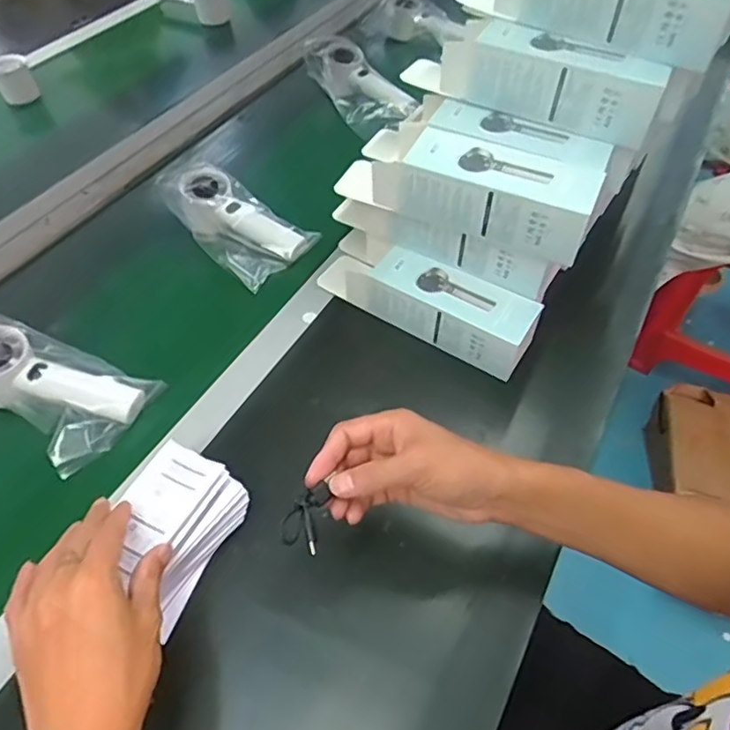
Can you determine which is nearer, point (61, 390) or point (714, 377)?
point (61, 390)

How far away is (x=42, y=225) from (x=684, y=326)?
1.497 metres

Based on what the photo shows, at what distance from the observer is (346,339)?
126.6cm

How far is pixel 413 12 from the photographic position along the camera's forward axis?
3.284ft

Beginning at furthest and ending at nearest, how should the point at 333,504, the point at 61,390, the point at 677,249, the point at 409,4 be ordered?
the point at 677,249 → the point at 409,4 → the point at 61,390 → the point at 333,504

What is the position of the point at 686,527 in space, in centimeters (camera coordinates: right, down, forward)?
(21.9, 11.1, 39.3)

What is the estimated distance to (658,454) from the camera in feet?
4.123

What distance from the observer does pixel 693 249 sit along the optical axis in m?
1.101

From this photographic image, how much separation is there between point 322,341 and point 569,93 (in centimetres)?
87.7

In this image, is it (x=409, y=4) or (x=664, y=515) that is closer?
(x=664, y=515)

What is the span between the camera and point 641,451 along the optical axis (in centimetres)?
134.3

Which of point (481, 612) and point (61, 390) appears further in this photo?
point (61, 390)

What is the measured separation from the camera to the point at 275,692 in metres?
0.412

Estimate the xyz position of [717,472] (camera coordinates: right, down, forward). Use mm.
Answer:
(700, 212, 1141)

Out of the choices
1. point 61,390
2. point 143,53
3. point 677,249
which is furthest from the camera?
point 143,53

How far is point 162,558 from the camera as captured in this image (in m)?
0.391

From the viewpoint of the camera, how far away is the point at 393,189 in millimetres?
517

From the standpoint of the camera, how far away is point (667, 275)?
1205 millimetres

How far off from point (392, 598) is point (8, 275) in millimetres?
579

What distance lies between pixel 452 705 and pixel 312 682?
0.323 feet

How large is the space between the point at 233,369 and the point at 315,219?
0.315 m

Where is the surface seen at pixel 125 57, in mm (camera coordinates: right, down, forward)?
(-640, -824, 1561)

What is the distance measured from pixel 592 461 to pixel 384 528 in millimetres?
1041
